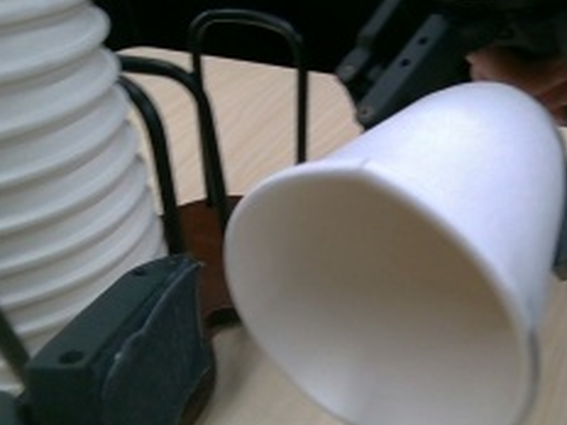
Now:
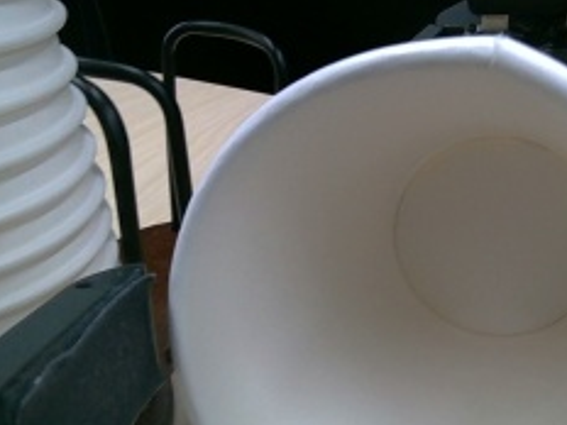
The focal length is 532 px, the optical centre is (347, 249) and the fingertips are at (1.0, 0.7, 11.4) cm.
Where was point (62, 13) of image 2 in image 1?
[106, 24]
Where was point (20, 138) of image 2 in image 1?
[76, 138]
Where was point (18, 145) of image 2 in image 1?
[75, 144]
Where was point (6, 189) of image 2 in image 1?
[67, 182]
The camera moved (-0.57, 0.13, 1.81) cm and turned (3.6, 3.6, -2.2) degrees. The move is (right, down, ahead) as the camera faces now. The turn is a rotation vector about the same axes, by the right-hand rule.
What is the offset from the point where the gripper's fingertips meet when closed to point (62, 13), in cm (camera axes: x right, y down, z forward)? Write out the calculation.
In image 1: (106, 24)
Lens distortion: small
With the camera's turn undone = (106, 24) rotated by (-3.6, -3.6, 2.2) degrees = (80, 47)
Disparity in y = 47 - 13 = 34 px
Pixels from centre = 47 - 249 = -202 px
Depth = (focal length · move down - pixels from centre · move ahead) / disparity = (532 · 0.13 - (-202) · 1.81) / 34 = (69.16 - (-365.62)) / 34 = 434.78 / 34 = 12.8 cm
Right of the camera = (x - centre x) · depth / focal length = (62 - 347) · 12.8 / 532 = -6.9 cm
Down from the camera = (y - centre y) · depth / focal length = (13 - 249) · 12.8 / 532 = -5.7 cm
From the fingertips = (right, down, depth) - fingertips = (-6.9, -5.7, 12.8) - (1.0, 0.7, 11.4) = (-7.9, -6.4, 1.4) cm
Is that point where the fingertips would close? no
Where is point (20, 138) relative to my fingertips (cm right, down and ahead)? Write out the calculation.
In image 1: (76, 138)
Lens distortion: small
With the camera's turn undone = (76, 138) rotated by (-3.6, -3.6, 2.2) degrees = (40, 158)
Disparity in x = 40 - 20 = 20 px
Pixels from centre = 40 - 347 = -307 px
Depth = (focal length · move right - pixels from centre · move ahead) / disparity = (532 · (-0.57) - (-307) · 1.81) / 20 = (-303.24 - (-555.67)) / 20 = 252.43 / 20 = 12.6 cm
Right of the camera = (x - centre x) · depth / focal length = (20 - 347) · 12.6 / 532 = -7.7 cm
Down from the camera = (y - centre y) · depth / focal length = (138 - 249) · 12.6 / 532 = -2.6 cm
From the fingertips = (right, down, depth) - fingertips = (-7.7, -2.6, 12.6) - (1.0, 0.7, 11.4) = (-8.7, -3.3, 1.2) cm
Is that point where the fingertips would close? no
